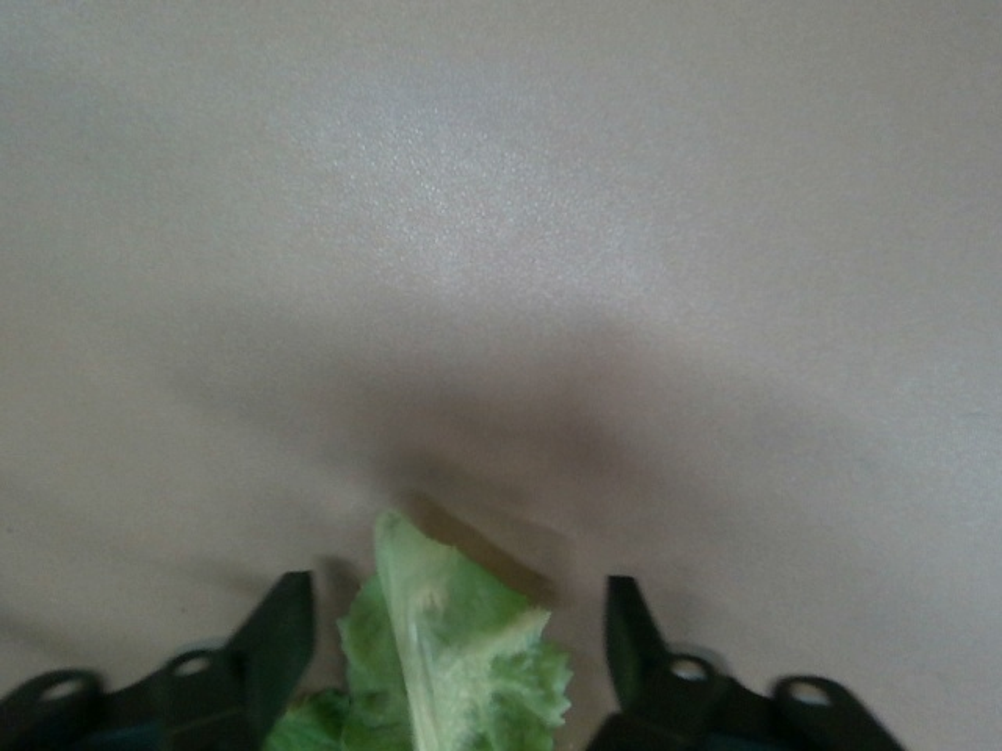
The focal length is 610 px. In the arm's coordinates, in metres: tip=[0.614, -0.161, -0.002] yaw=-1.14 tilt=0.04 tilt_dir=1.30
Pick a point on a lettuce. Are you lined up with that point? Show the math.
Lettuce: at (454, 671)
Going straight down, the gripper lands at: (464, 598)
Offset right in the image ≈ -0.001 m
Offset up in the image ≈ -0.009 m
Image right, in the arm's axes = (cos(yaw), sin(yaw)) = (cos(-1.14), sin(-1.14)) = (0.418, -0.909)
Image up, in the arm's axes = (-sin(yaw), cos(yaw)) = (0.909, 0.418)
Move = offset right * image right + offset up * image up = -0.001 * (0.418, -0.909) + (-0.009) * (0.909, 0.418) = (-0.009, -0.003) m
New position = tip + move = (0.614, -0.161) + (-0.009, -0.003) = (0.605, -0.164) m
Distance to move = sqrt((-0.009)^2 + (-0.003)^2) = 0.009 m
Lined up (within 0.02 m)? 0.009 < 0.02, so yes
